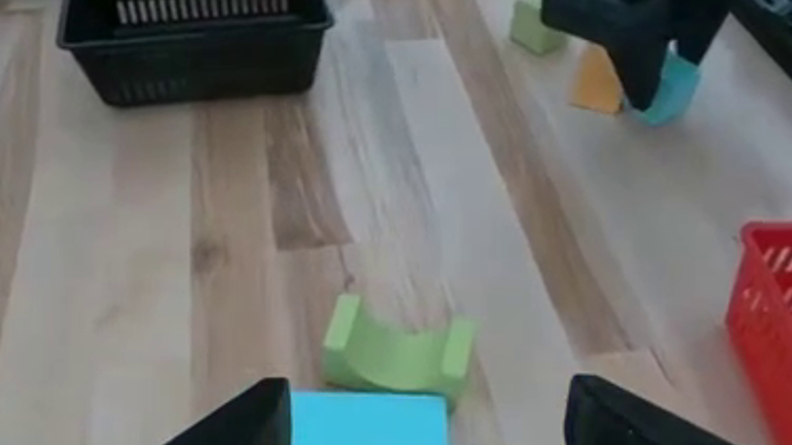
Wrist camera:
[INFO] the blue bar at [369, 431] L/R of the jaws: Left
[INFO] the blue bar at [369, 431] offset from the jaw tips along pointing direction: 137 millimetres
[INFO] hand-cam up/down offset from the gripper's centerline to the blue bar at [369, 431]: Down: 90 millimetres
